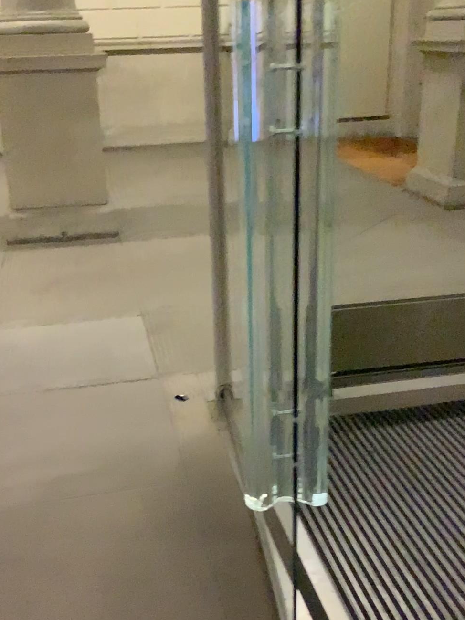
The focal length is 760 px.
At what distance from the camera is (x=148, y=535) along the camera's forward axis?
240 cm

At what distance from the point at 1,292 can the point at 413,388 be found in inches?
107

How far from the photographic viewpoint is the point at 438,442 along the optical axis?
2928 mm

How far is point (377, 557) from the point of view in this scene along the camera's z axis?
89.8 inches

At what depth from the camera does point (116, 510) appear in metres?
2.53

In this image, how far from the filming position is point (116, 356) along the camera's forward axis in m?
3.79

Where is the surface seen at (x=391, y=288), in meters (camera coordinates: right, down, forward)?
(0.97, -0.13, 4.64)

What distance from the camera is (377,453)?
2.86m

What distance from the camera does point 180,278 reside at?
16.2ft

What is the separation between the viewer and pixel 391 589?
2147mm

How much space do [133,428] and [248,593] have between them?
1.09m

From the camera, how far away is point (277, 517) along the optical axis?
2.43m

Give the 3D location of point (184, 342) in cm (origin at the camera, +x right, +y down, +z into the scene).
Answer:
(-25, 17, 394)

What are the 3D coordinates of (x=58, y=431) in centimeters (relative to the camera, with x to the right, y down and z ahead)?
(-71, 50, 306)
